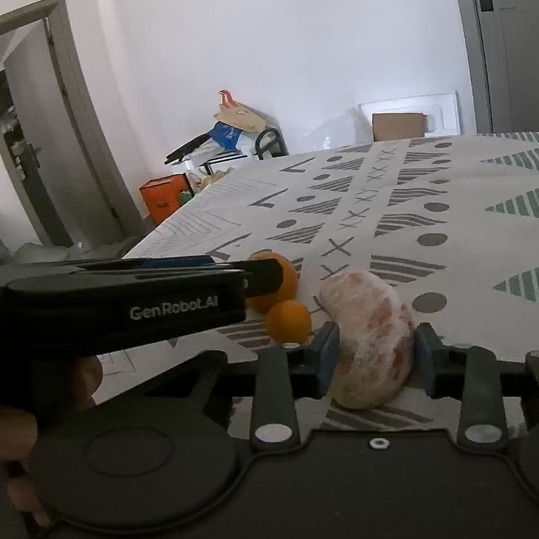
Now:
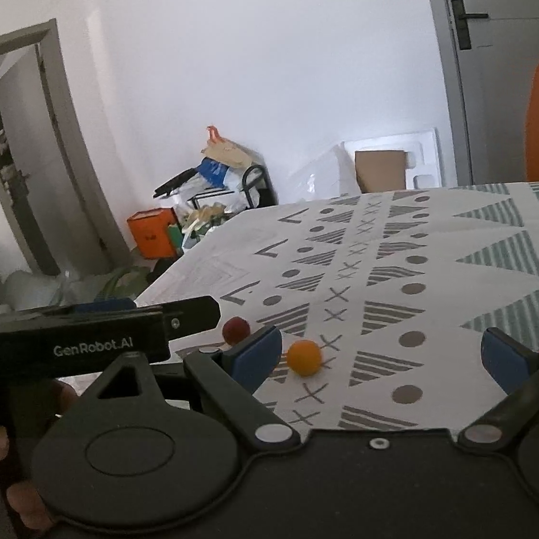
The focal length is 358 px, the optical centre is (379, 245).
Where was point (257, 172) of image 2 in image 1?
[271, 135]
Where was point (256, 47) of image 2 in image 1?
[269, 9]
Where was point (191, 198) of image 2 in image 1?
[204, 164]
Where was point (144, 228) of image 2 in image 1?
[156, 196]
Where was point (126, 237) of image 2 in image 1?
[139, 205]
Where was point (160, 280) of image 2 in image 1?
[148, 238]
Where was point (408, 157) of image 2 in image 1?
[427, 121]
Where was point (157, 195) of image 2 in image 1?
[168, 161]
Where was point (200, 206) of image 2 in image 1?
[213, 171]
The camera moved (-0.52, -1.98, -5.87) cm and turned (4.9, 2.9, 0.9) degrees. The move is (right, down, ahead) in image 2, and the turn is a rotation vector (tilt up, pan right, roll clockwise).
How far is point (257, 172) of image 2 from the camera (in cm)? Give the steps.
In image 1: (271, 135)
Lens distortion: too large to triangulate
Depth ≈ 182.6 cm
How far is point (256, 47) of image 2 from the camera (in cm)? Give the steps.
In image 1: (269, 9)
Lens distortion: too large to triangulate
Depth ≈ 154.7 cm
